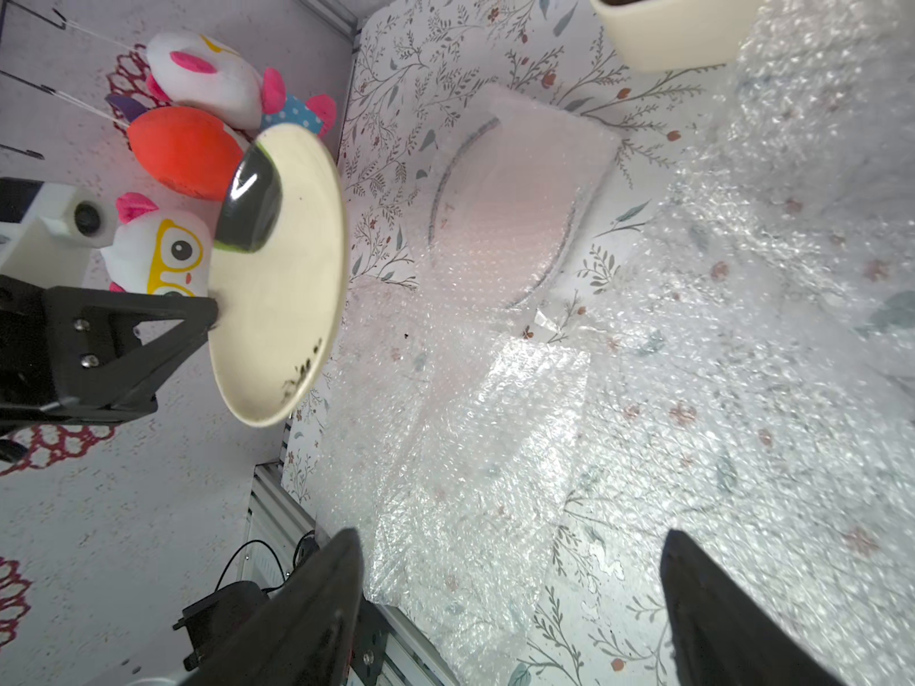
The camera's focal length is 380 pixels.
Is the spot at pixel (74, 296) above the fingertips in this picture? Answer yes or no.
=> yes
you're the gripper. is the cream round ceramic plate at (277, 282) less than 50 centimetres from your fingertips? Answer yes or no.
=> yes
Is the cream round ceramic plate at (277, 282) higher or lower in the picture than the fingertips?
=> higher
